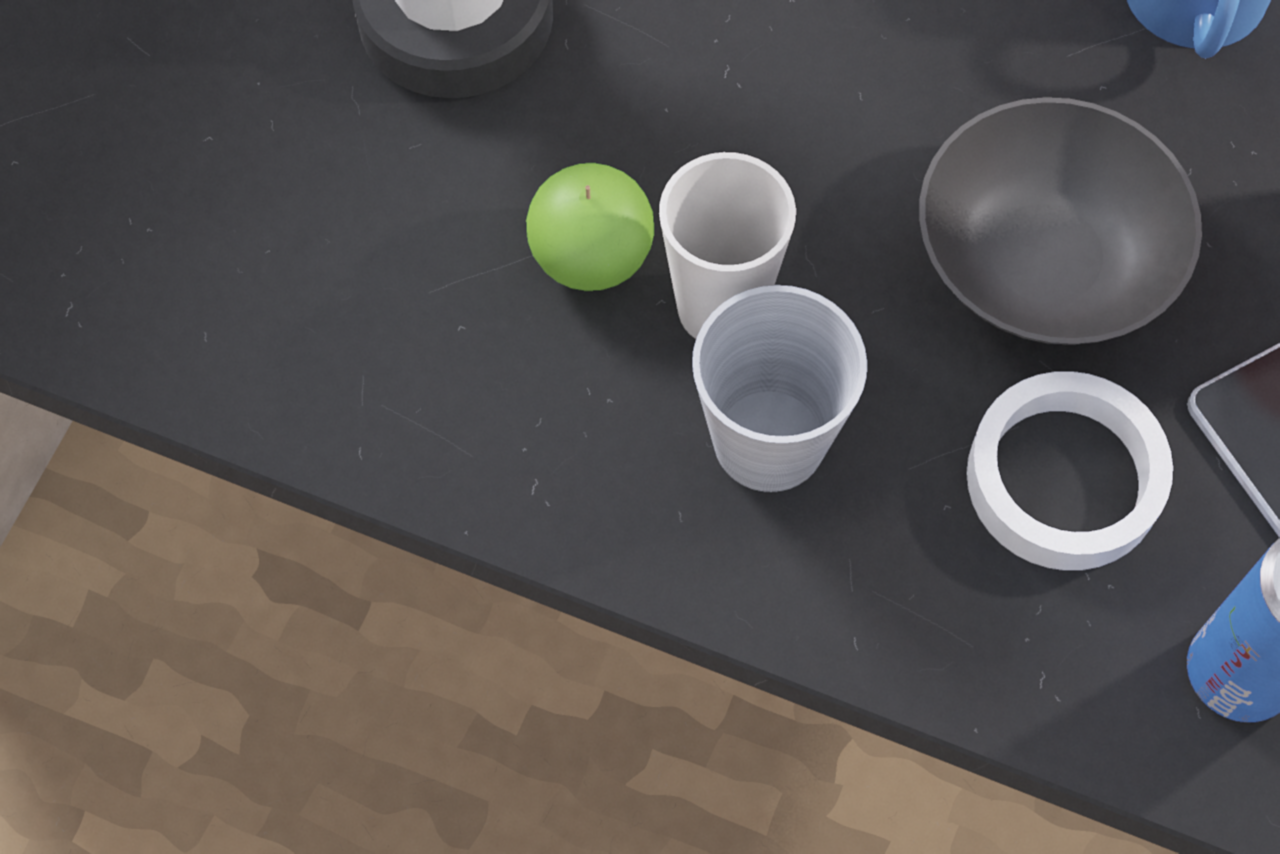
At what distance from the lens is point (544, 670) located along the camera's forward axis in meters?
1.741

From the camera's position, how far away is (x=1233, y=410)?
3.252 ft

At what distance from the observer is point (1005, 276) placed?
102.8 centimetres

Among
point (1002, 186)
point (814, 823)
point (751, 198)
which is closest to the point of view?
point (751, 198)

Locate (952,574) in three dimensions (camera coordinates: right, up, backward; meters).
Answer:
(0.155, -0.073, -0.966)

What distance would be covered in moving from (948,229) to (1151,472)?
168 mm

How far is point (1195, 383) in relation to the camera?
1007 mm

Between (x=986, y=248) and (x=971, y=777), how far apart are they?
78.4 cm

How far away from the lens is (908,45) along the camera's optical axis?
1091 mm

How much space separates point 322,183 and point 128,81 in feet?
0.430

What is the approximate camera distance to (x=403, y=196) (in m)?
1.055

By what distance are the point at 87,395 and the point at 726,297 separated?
338mm

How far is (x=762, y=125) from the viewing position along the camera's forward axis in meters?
1.071

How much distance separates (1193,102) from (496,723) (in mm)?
896

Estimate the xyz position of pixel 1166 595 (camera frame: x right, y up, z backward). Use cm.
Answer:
(26.0, -8.3, -96.1)

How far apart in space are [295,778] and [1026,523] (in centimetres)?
93.6

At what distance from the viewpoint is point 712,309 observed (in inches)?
38.16

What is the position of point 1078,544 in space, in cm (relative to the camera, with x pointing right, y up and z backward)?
(21.4, -5.7, -94.6)

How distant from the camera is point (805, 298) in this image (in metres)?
0.927

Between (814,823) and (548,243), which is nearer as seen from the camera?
(548,243)

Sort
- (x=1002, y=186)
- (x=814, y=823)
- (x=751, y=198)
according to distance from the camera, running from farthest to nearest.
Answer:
(x=814, y=823) → (x=1002, y=186) → (x=751, y=198)

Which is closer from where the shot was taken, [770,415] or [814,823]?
[770,415]

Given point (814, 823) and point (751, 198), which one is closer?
point (751, 198)
